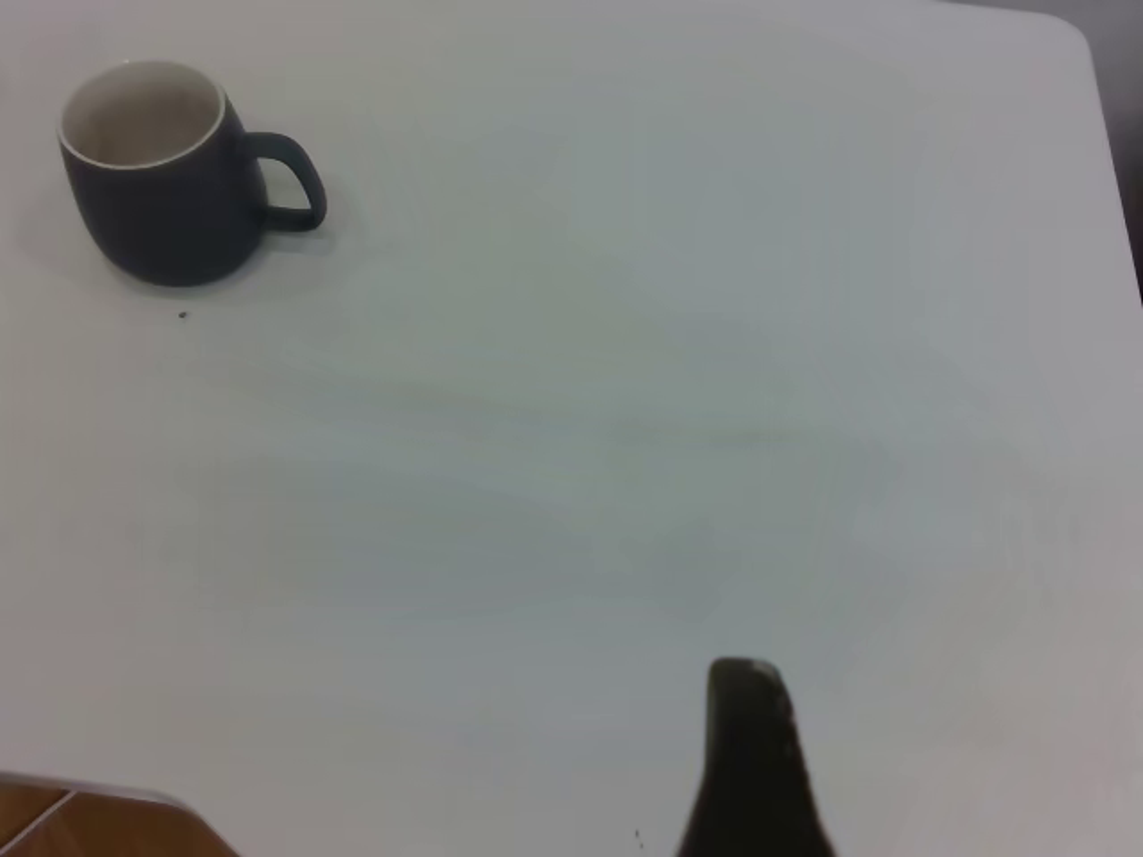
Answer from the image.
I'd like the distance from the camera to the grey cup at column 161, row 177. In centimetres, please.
52 centimetres
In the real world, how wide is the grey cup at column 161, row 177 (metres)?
0.09 metres
